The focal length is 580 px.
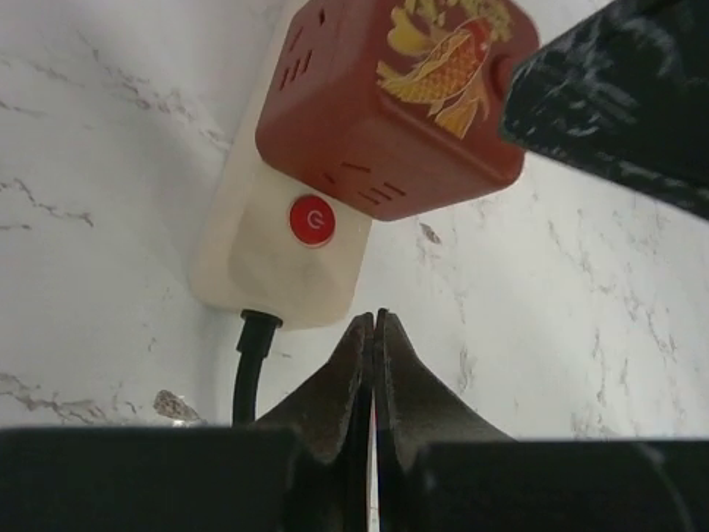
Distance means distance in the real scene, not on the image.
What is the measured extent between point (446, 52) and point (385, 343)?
0.072 meters

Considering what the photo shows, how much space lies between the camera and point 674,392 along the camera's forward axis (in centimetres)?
37.2

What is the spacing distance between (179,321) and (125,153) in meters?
0.055

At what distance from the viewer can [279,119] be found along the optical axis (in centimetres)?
15.4

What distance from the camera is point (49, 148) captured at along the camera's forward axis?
0.549ft

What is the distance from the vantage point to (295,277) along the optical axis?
0.581 feet

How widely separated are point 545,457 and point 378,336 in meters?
0.095

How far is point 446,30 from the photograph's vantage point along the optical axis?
0.139 metres

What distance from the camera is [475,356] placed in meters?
0.262

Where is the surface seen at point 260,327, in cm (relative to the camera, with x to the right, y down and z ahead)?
(-2.9, 1.9, 18.0)

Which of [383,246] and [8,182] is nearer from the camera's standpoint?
[8,182]

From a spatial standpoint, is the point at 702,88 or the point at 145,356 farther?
the point at 145,356

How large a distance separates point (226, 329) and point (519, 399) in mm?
155

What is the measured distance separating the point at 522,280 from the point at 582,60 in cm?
22.3

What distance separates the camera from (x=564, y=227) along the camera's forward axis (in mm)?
316

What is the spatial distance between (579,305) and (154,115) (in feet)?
0.789

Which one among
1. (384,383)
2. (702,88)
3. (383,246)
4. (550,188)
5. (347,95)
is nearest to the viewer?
(702,88)

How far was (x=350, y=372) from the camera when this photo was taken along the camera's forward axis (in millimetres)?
103

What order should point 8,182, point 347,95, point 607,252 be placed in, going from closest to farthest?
point 347,95 < point 8,182 < point 607,252

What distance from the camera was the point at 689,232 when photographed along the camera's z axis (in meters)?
0.411

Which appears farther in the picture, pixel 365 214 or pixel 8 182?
pixel 365 214

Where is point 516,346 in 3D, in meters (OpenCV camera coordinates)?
(0.080, 0.040, 0.280)

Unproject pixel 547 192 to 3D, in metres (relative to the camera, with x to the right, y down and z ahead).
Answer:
(0.105, -0.040, 0.309)
